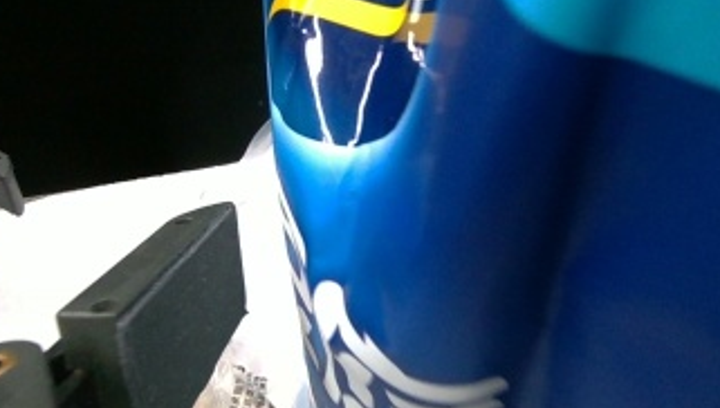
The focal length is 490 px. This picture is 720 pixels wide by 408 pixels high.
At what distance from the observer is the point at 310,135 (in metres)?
0.07

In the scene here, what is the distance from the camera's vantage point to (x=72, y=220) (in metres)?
0.34

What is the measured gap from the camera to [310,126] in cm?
7.3

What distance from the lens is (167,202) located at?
344mm

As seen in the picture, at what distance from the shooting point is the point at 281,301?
25.4 cm

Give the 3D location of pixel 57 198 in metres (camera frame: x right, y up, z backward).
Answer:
(-0.210, 0.004, -0.358)

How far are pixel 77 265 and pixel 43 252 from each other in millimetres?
30

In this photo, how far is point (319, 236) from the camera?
71 mm

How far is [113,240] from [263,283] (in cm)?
12.3

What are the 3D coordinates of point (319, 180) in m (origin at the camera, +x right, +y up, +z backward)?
(-0.006, 0.003, -0.071)

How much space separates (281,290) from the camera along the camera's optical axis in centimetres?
25.8

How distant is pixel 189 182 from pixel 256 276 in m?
0.13

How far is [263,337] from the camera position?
238mm

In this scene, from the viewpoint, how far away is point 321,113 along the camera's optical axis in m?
0.07

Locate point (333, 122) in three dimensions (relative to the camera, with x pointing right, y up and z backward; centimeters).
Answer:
(-0.4, 1.2, -6.9)
